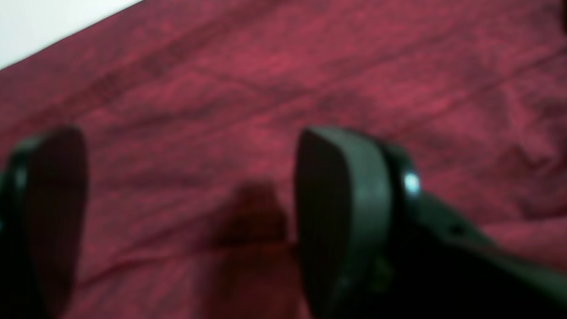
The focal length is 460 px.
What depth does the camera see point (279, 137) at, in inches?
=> 6.0 inches
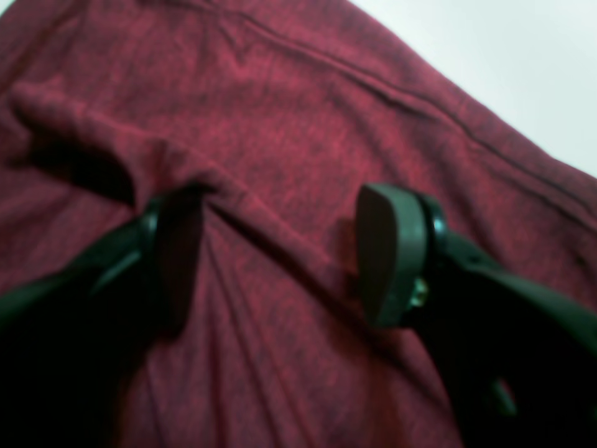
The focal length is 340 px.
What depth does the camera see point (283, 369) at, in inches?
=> 4.6 inches
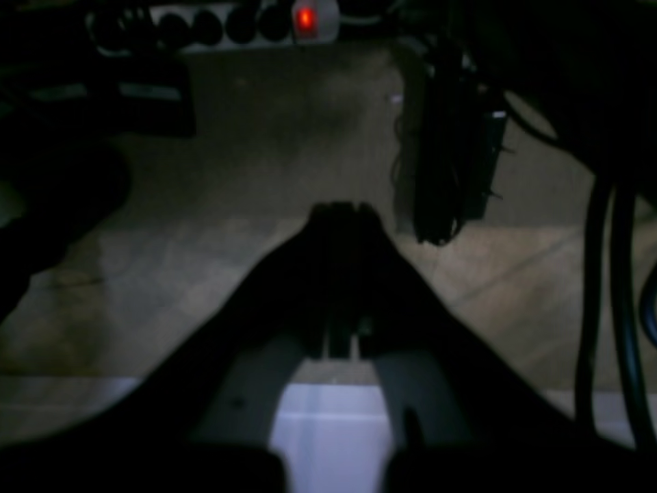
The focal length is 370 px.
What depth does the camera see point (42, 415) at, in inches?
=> 40.9 inches
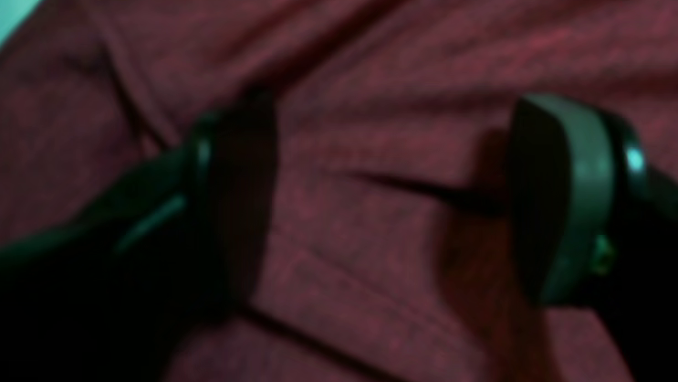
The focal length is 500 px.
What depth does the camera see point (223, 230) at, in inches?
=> 3.5 inches
